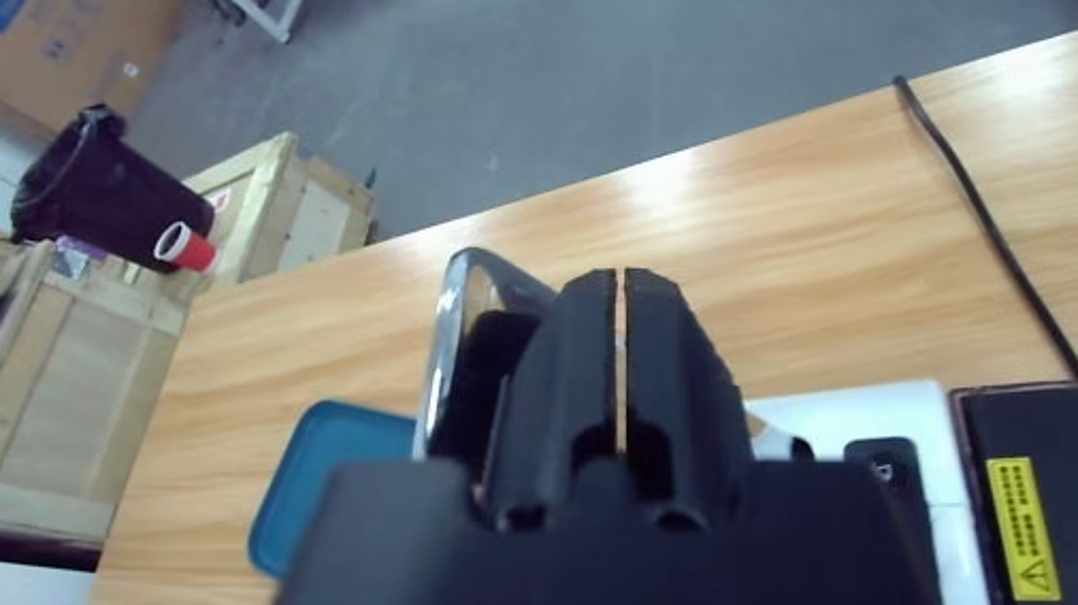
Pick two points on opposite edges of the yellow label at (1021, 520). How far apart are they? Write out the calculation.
Real size ≈ 4.5 cm
Edges: (1009, 458), (1038, 598)
Size in the image = √((1038 - 1009)² + (598 - 458)²) = 143 px
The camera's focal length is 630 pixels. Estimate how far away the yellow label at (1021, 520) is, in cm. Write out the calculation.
Depth = focal length × real size / size in the image = 630 × 4.5 / 143 = 19.8 cm
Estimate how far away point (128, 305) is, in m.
1.070
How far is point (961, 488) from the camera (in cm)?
17.7
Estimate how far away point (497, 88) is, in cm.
221.0
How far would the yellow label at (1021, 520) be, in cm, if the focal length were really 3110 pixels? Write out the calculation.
Depth = focal length × real size / size in the image = 3110 × 4.5 / 143 = 97.9 cm
